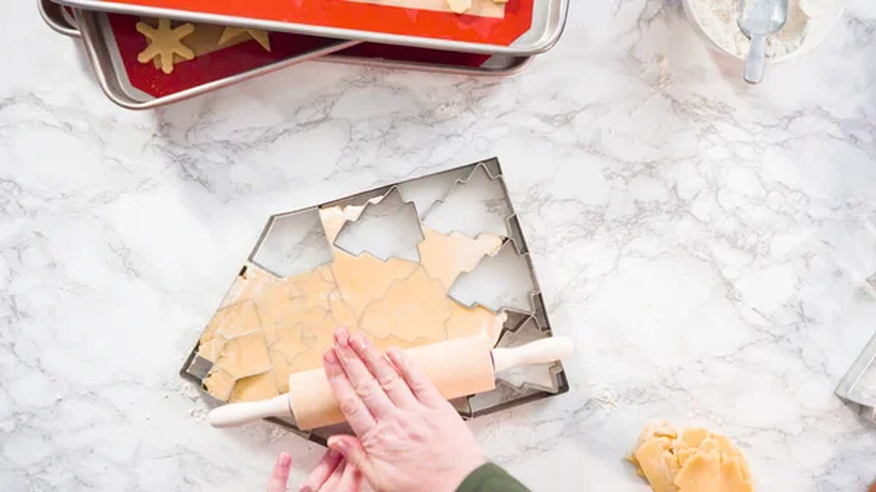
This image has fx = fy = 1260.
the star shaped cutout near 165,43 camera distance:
110.9 cm
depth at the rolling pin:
110.2 cm
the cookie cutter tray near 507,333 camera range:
115.9 cm
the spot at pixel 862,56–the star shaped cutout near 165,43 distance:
65.6 cm
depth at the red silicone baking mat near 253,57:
113.2 cm
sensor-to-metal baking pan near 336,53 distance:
115.7 cm
